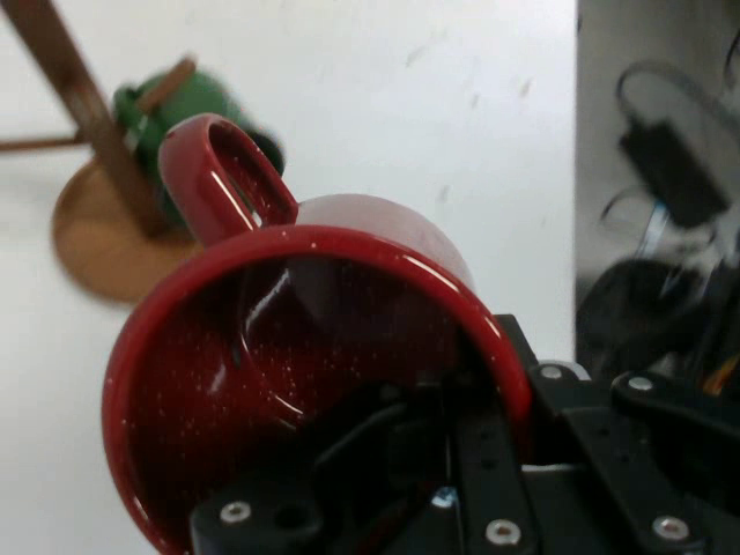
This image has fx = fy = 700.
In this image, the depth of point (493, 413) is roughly 13.3 centimeters.
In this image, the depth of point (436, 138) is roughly 58.0 centimeters.
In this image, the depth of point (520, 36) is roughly 62.9 centimeters.
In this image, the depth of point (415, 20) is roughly 63.0 centimeters.
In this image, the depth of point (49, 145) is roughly 39.0 centimeters.
